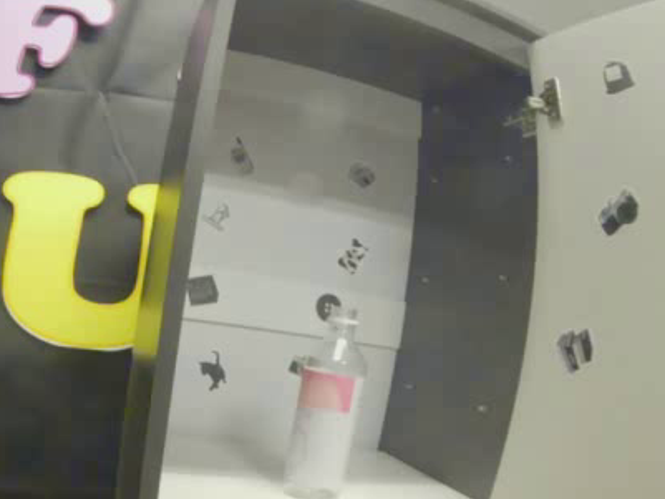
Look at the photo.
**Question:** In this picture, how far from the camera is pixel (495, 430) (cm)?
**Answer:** 54.1

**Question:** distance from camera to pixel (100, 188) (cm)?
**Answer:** 82.1

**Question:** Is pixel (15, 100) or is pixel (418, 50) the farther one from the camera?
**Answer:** pixel (15, 100)

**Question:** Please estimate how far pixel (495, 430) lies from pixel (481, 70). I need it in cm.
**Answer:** 52.5

